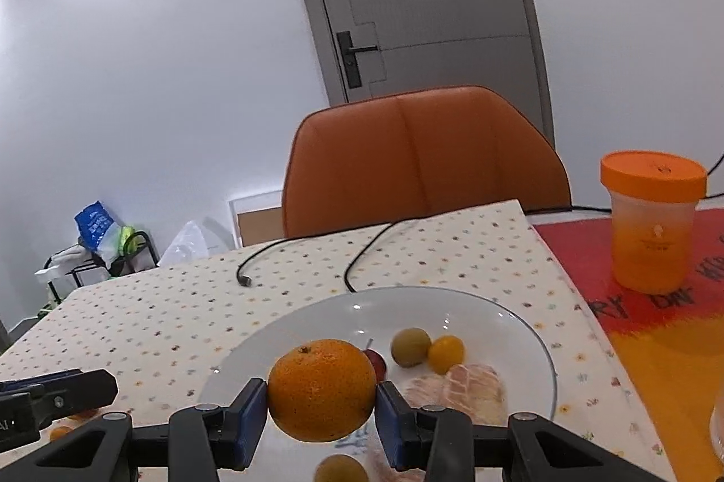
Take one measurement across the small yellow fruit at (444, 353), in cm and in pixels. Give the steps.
Actual span ≈ 2.6 cm
Edges: (428, 364), (463, 343)
Span in pixels = sqrt((463 - 428)^2 + (364 - 343)^2) = 41 px
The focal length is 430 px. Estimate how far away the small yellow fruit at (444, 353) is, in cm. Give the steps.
Depth = focal length * actual span / span in pixels = 430 * 2.6 / 41 = 27.3 cm
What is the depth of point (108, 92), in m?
1.665
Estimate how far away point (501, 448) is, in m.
0.086
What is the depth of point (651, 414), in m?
0.191
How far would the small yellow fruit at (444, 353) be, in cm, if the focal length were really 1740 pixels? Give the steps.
Depth = focal length * actual span / span in pixels = 1740 * 2.6 / 41 = 110.3 cm
